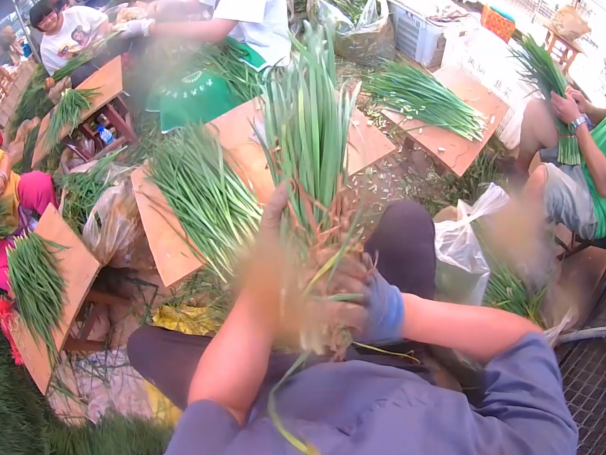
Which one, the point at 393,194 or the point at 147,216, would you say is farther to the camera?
the point at 393,194

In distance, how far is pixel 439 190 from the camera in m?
1.03

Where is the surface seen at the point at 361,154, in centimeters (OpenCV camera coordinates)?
(14.9, -18.3, 66.5)

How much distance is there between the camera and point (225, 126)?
2.394 feet

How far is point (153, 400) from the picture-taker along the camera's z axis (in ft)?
2.69

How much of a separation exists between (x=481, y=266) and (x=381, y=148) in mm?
382

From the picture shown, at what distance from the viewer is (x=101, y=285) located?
38.09 inches

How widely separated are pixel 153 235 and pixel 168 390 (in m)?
0.39

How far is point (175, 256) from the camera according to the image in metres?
0.61

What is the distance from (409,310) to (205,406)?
294mm

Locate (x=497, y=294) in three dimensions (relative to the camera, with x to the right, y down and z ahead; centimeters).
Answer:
(55.9, 19.4, 62.6)

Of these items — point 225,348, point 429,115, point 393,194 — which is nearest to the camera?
point 225,348

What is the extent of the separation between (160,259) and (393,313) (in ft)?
1.80

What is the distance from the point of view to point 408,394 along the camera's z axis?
274mm

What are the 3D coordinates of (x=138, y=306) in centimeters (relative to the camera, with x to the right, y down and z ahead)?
(-68.7, 33.9, 96.4)

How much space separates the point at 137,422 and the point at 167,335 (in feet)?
2.33

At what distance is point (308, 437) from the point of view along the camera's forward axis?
0.22 m

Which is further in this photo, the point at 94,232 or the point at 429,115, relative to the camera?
the point at 429,115

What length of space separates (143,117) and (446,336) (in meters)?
1.62

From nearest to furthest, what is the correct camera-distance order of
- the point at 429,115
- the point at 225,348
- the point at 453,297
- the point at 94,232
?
1. the point at 225,348
2. the point at 453,297
3. the point at 94,232
4. the point at 429,115

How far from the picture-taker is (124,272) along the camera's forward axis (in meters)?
0.98

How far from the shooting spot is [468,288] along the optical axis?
611 millimetres

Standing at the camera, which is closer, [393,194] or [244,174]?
[244,174]
